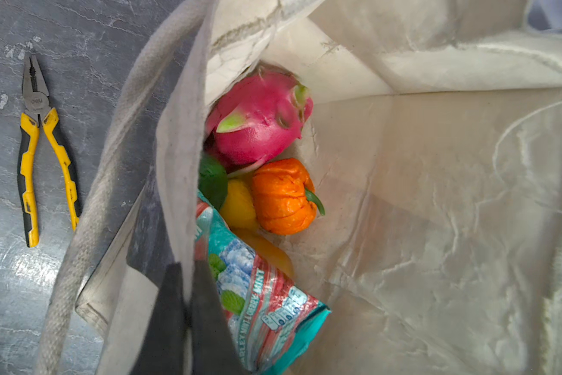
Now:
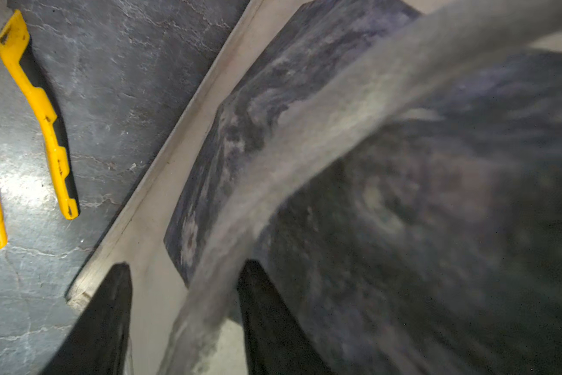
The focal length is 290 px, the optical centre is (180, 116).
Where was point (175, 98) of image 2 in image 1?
[151, 156]
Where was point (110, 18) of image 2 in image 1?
[104, 109]
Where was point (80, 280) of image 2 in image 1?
[86, 291]
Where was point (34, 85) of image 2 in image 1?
[59, 144]
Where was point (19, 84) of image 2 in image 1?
[51, 143]
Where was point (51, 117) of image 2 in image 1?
[67, 162]
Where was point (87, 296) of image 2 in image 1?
[91, 307]
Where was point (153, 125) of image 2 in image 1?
[136, 174]
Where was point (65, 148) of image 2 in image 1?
[75, 183]
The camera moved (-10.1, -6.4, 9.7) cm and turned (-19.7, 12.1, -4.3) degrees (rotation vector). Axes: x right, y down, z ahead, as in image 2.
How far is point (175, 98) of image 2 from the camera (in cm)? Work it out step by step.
Same point in image 1: (151, 156)
Lens distortion: small
With the camera's turn undone = (151, 156) rotated by (19.7, -12.1, 4.3) degrees = (86, 49)
Parallax in x = 86 - 175 = -89 px
Pixels from centre = 86 - 180 = -94 px
Depth = (focal length · move right - pixels from centre · move ahead) / parallax = (290 · (-10.1) - (-94) · 9.7) / (-89) = (-2929 - (-911.8)) / (-89) = -2017.2 / (-89) = 22.7 cm
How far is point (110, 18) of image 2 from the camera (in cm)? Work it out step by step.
Same point in image 1: (104, 109)
Lens distortion: small, but non-square pixels can throw off triangulation
Estimated depth ≈ 18.3 cm
